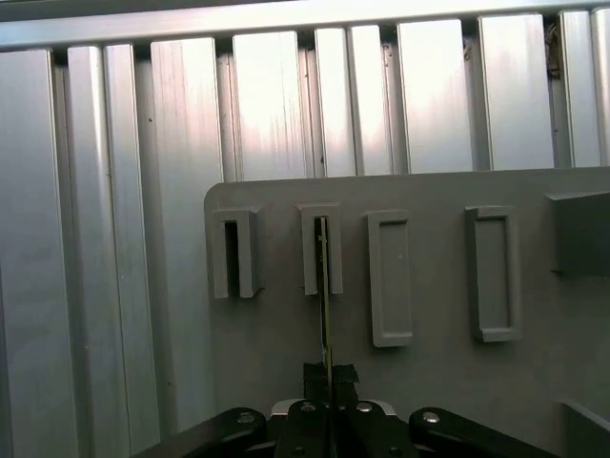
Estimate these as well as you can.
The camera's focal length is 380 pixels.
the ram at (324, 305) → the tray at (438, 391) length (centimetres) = 7.1
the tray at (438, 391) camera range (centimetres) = 17.2
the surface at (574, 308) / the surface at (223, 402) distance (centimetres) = 16.8
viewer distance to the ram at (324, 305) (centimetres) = 15.4
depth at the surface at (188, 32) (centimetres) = 18.2
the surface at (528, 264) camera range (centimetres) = 17.2
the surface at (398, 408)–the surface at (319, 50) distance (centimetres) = 17.4
